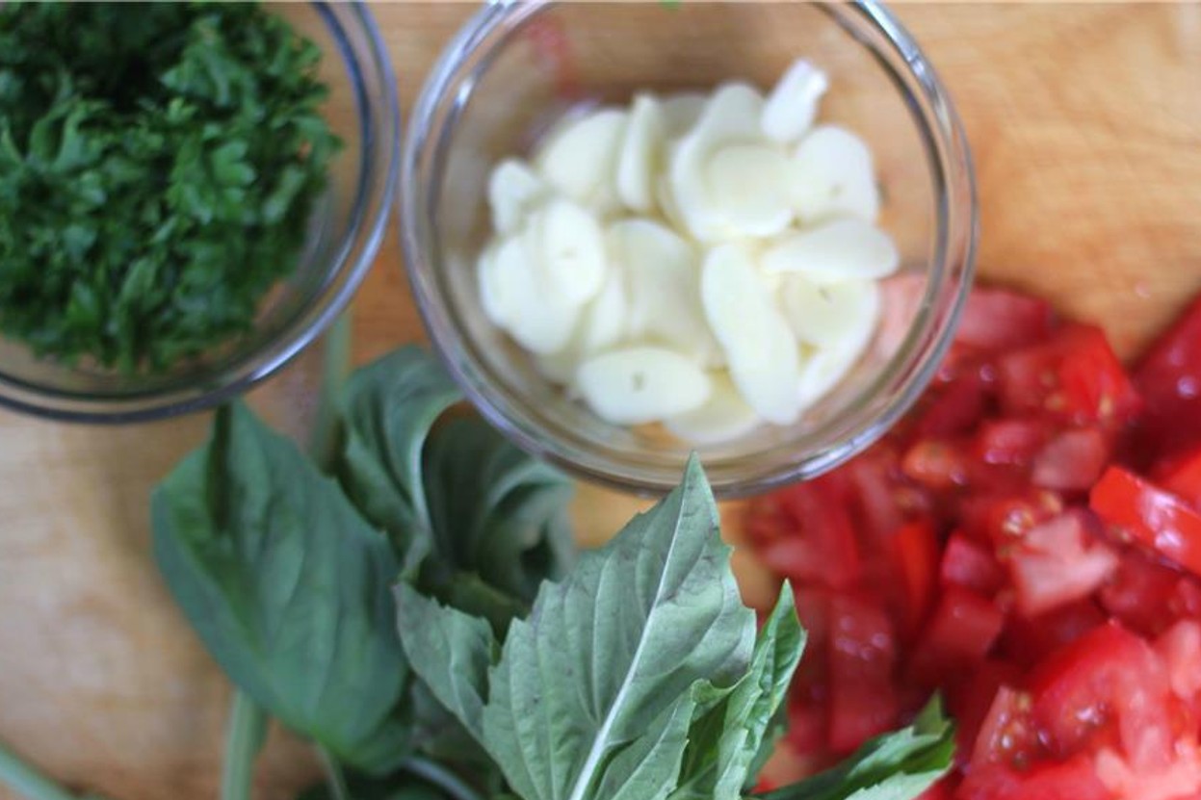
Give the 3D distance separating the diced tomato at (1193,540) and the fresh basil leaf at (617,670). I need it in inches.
3.7 in
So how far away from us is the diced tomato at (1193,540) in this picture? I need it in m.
0.305 m
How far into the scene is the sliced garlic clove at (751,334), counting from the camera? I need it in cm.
30.3 cm
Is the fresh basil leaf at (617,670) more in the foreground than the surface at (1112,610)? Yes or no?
yes
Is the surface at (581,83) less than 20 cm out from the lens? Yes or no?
no
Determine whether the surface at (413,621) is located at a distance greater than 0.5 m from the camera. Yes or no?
no
